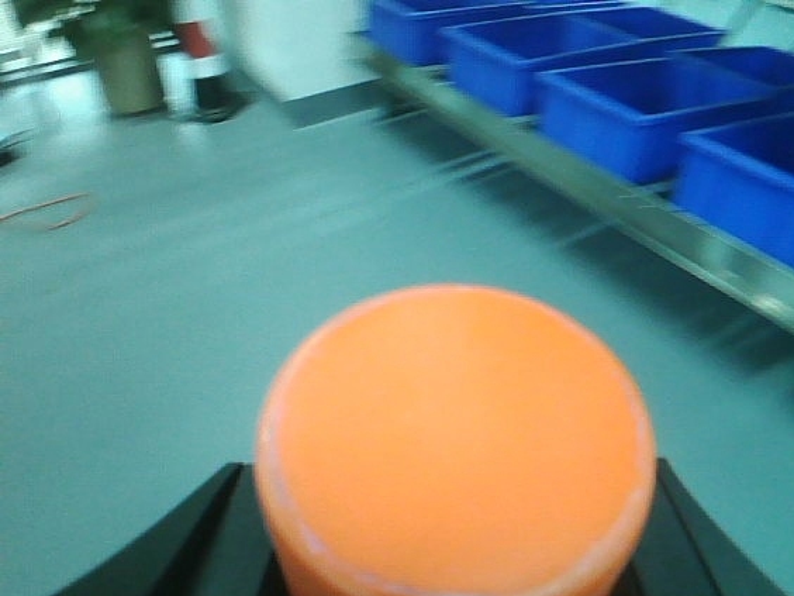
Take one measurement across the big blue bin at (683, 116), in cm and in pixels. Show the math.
Actual span: about 51.0 cm
Opposite edges: (544, 133), (762, 108)
Span in the image = sqrt((762 - 544)^2 + (133 - 108)^2) = 219 px
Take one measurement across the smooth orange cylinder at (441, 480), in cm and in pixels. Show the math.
Actual span: about 5.2 cm
Opposite edges: (256, 480), (653, 480)
Span in the image = 653 - 256 = 397 px
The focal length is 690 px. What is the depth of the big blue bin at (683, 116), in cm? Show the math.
Distance from the camera = focal length * actual span / span in the image = 690 * 51.0 / 219 = 160.7 cm
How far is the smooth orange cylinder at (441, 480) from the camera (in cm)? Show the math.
Distance from the camera = focal length * actual span / span in the image = 690 * 5.2 / 397 = 9.0 cm
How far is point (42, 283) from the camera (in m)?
1.951
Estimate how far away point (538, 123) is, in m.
1.771
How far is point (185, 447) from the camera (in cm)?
148.4
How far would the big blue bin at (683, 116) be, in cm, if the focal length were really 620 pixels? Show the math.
Distance from the camera = focal length * actual span / span in the image = 620 * 51.0 / 219 = 144.4 cm
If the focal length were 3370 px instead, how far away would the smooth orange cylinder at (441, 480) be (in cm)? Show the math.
Distance from the camera = focal length * actual span / span in the image = 3370 * 5.2 / 397 = 44.1 cm
